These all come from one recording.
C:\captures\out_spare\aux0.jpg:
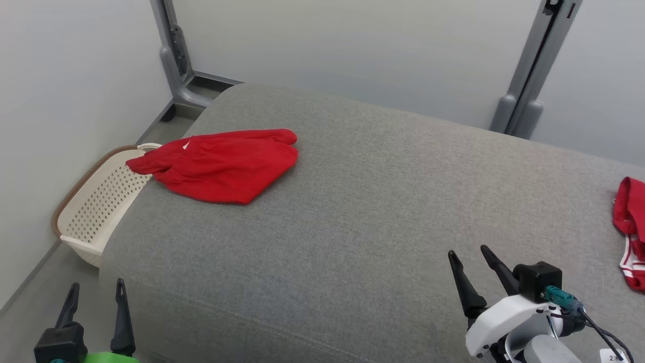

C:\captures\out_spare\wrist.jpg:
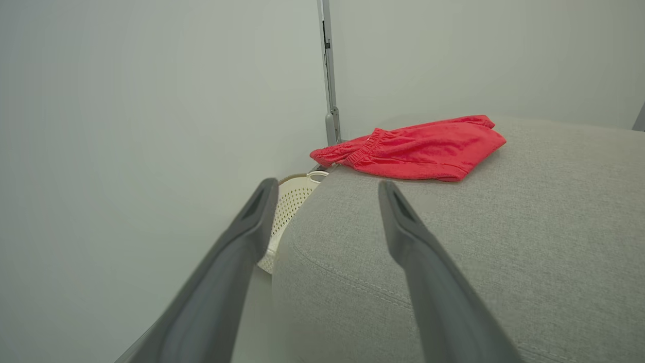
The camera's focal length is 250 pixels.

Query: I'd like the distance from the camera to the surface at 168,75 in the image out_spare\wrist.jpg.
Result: 17.4 inches
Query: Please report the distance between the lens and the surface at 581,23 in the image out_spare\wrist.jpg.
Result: 23.9 inches
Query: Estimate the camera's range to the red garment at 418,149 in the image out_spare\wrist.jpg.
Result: 14.7 inches
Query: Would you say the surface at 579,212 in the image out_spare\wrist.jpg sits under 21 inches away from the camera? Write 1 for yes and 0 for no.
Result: 1
